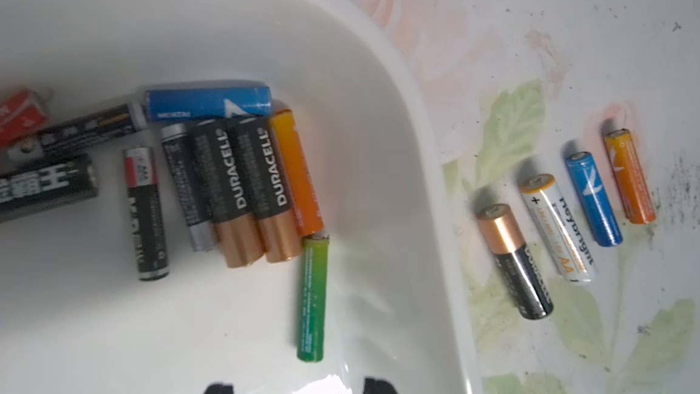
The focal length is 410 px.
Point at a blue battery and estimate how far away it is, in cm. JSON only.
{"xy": [580, 162], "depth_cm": 18.3}
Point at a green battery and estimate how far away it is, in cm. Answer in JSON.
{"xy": [312, 306], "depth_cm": 14.9}
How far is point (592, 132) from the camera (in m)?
0.194
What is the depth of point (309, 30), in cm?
10.5
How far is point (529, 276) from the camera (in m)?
0.172
